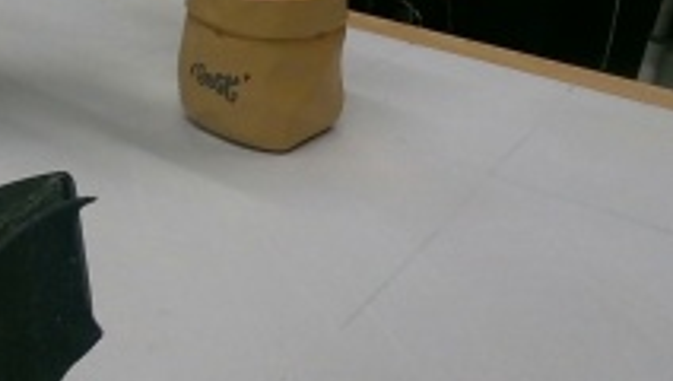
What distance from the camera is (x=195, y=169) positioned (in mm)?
320

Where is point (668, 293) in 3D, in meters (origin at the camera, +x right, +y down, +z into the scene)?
(0.126, 0.039, 0.257)

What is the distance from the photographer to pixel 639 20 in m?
1.60

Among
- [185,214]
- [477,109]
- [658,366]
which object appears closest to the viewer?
[658,366]

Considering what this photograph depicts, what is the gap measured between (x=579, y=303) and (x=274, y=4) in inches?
6.88

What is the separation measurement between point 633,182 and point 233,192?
0.627 feet

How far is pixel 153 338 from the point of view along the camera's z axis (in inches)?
8.84

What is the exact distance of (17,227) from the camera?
72 millimetres

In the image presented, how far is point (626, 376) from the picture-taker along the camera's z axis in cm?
21.9

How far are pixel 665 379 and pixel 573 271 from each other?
0.189ft

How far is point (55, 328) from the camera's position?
0.259ft

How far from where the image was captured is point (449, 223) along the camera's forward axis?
0.954 feet

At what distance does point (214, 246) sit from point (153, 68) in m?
0.19

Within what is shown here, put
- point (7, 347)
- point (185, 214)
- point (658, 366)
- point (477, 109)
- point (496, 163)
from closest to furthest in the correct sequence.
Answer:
point (7, 347) < point (658, 366) < point (185, 214) < point (496, 163) < point (477, 109)

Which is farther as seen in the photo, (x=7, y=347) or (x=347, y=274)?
(x=347, y=274)

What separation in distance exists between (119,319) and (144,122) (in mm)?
152

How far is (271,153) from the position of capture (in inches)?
13.24

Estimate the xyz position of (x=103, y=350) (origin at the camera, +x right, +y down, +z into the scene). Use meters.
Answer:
(-0.072, 0.050, 0.218)

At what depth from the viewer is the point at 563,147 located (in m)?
0.36

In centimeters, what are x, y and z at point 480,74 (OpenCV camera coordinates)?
(9.5, -7.6, 44.8)

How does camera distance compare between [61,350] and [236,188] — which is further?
[236,188]

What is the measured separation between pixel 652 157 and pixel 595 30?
143.7 cm

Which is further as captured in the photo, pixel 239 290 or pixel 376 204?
pixel 376 204
